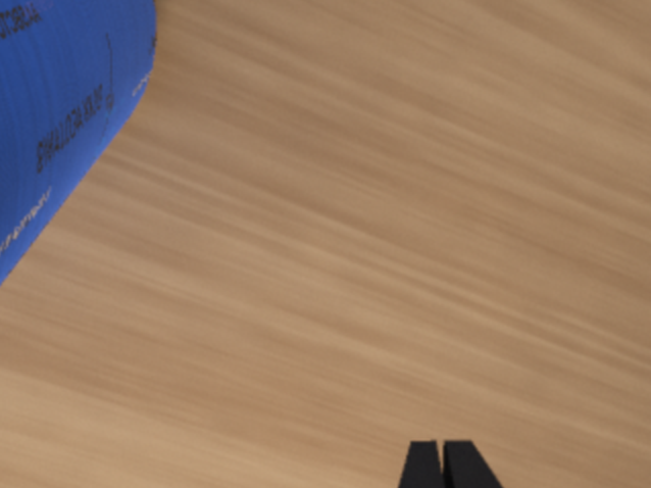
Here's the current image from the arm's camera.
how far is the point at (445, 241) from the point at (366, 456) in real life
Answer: 0.064 metres or so.
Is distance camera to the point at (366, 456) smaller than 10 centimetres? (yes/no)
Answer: No
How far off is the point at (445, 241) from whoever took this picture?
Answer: Approximately 0.188 metres.
